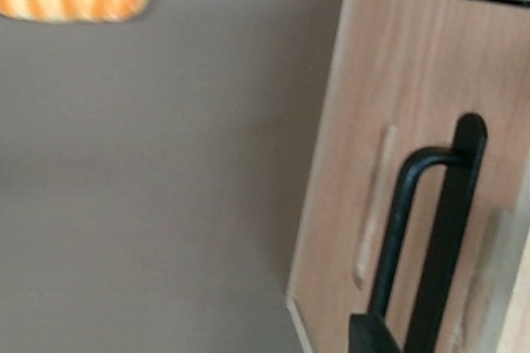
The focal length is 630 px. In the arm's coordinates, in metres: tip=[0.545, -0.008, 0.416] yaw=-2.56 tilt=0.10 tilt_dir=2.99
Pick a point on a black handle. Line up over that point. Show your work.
Black handle: at (464, 158)
Going straight down, the gripper lands at: (156, 48)
Offset right in the image ≈ 0.156 m
Offset up in the image ≈ -0.018 m
Image right, in the arm's axes = (cos(yaw), sin(yaw)) = (cos(-2.56), sin(-2.56)) = (-0.836, -0.549)
Image up, in the arm's axes = (-sin(yaw), cos(yaw)) = (0.549, -0.836)
Move = offset right × image right + offset up × image up = 0.156 × (-0.836, -0.549) + (-0.018) × (0.549, -0.836) = (-0.140, -0.071) m
New position = tip + move = (0.545, -0.008) + (-0.140, -0.071) = (0.405, -0.079) m
Distance to move = √((-0.140)² + (-0.071)²) = 0.157 m
Lined up already (within 0.02 m)? 0.157 ≥ 0.02, so no
